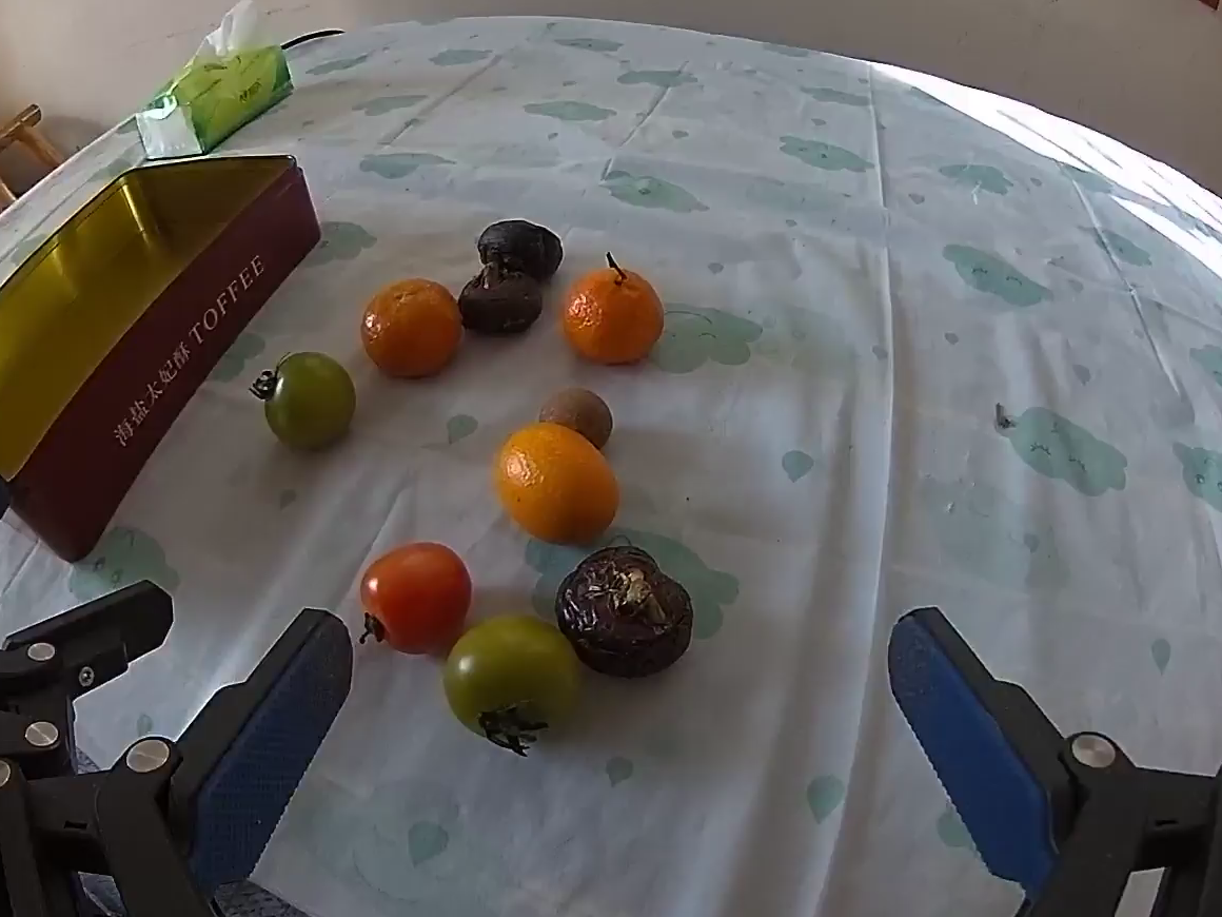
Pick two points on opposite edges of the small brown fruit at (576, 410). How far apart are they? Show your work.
Physical span: about 2.3 cm
Opposite edges: (550, 398), (611, 427)
Span in pixels = sqrt((611 - 550)^2 + (427 - 398)^2) = 68 px
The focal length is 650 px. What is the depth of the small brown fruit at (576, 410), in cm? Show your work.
Depth = focal length * physical span / span in pixels = 650 * 2.3 / 68 = 22.0 cm
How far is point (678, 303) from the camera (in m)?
0.290
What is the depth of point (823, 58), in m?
0.550
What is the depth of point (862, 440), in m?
0.239
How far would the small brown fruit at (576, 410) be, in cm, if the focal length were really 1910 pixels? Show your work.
Depth = focal length * physical span / span in pixels = 1910 * 2.3 / 68 = 64.6 cm
